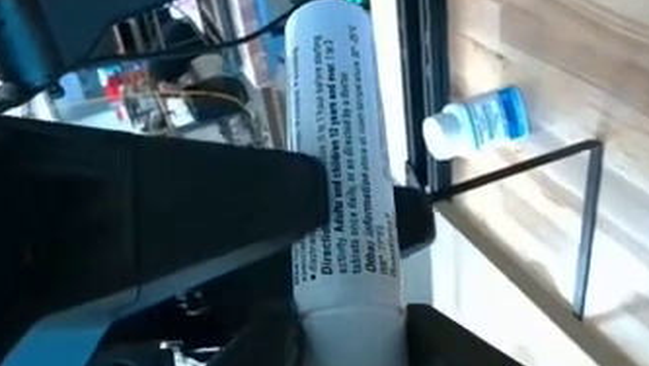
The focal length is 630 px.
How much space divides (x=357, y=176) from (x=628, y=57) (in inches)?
15.12

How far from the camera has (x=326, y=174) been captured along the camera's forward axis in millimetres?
116

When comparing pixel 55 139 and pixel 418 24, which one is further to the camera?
pixel 418 24

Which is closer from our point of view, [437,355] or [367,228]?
[437,355]

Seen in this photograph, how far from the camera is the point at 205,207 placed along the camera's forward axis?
119 millimetres

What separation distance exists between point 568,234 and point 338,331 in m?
0.51

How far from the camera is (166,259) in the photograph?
0.382 feet

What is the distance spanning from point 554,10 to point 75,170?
0.45m

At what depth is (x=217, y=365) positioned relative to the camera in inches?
3.09

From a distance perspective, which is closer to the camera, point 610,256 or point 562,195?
point 610,256

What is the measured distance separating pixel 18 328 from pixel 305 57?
0.08m

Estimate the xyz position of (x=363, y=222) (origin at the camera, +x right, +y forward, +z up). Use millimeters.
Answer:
(7, 110, -7)

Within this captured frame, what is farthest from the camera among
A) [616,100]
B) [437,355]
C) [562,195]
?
[562,195]

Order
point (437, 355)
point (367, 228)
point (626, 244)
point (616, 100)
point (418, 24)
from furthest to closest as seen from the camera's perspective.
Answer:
point (418, 24)
point (626, 244)
point (616, 100)
point (367, 228)
point (437, 355)

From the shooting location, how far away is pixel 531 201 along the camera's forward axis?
0.60 m

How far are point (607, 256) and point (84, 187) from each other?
0.49 metres

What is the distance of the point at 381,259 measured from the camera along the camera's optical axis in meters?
0.11

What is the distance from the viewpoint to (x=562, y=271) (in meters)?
0.59

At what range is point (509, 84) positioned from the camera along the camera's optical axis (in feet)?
1.90

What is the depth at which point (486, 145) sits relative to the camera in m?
0.57

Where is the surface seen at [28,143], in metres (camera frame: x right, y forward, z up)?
(-0.059, 0.125, 0.008)

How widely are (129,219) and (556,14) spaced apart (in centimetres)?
44.9

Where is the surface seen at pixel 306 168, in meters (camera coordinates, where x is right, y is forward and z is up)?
(-0.003, 0.115, 0.002)
